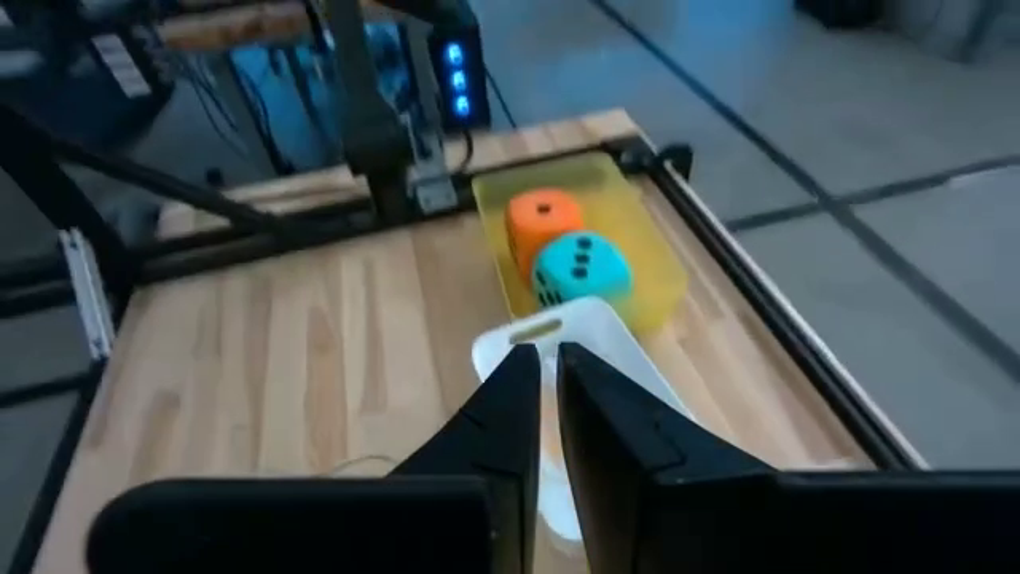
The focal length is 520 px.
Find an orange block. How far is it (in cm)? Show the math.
Position in the image: (544, 209)
Endpoints: (511, 251), (566, 193)
Size in the image = sqrt((566 - 511)**2 + (251 - 193)**2) = 80 px
Actual size ~ 9.4 cm
Distance from the camera = focal length * actual size / size in the image = 520 * 9.4 / 80 = 61.1 cm
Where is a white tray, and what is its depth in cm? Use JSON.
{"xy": [582, 321], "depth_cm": 50.5}
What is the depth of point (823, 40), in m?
2.882
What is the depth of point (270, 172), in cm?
171.2
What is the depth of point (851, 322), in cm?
154.7
